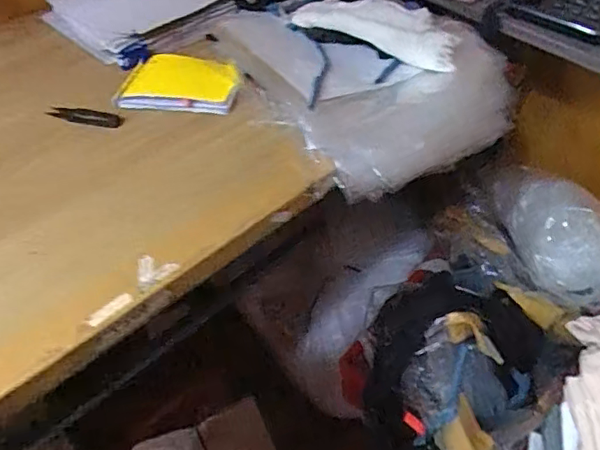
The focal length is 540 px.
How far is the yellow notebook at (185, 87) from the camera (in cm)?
70.8
